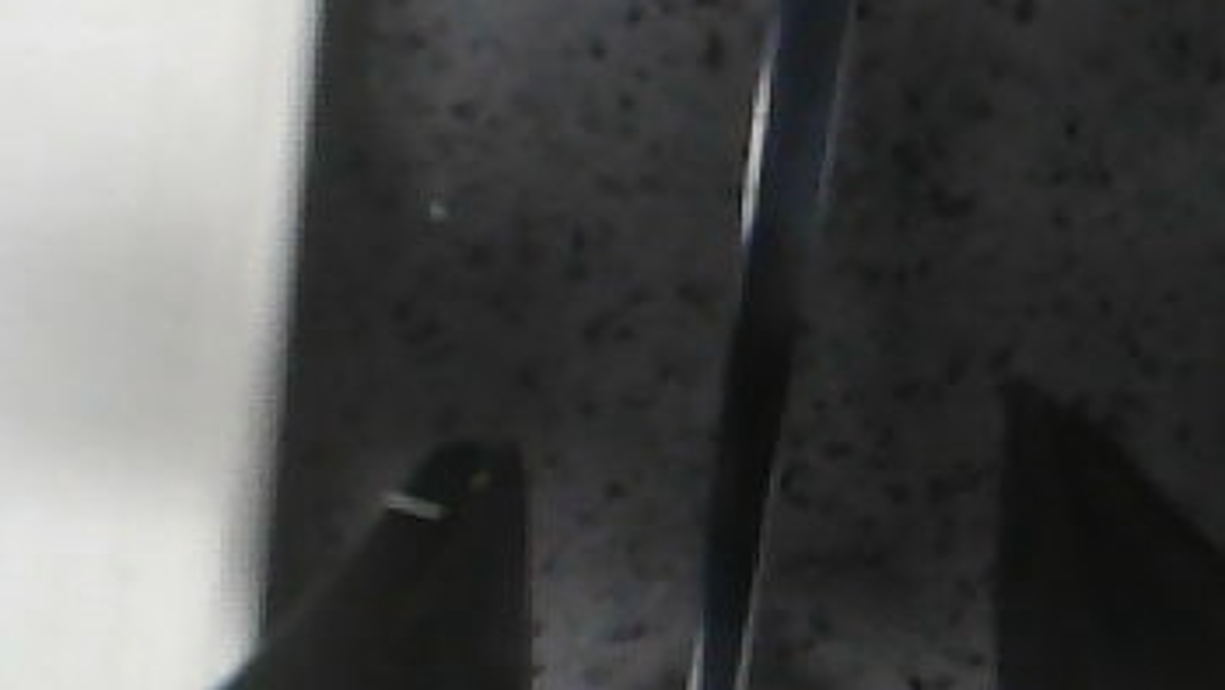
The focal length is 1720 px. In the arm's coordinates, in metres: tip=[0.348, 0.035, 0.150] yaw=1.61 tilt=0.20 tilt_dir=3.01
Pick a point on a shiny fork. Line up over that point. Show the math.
Shiny fork: pixel (803, 99)
Where the gripper would land: (767, 397)
Offset right in the picture ≈ 0.004 m
Offset up in the picture ≈ 0.027 m
Picture right, in the arm's axes = (cos(yaw), sin(yaw)) = (cos(1.61), sin(1.61)) = (-0.039, 0.999)
Picture up, in the arm's axes = (-sin(yaw), cos(yaw)) = (-0.999, -0.039)
Move = offset right × picture right + offset up × picture up = 0.004 × (-0.039, 0.999) + 0.027 × (-0.999, -0.039) = (-0.027, 0.003) m
Goal = tip + move = (0.348, 0.035) + (-0.027, 0.003) = (0.321, 0.038) m
Distance to move = √((-0.027)² + 0.003²) = 0.027 m
Lined up before the move (within 0.02 m)? 0.027 ≥ 0.02, so no
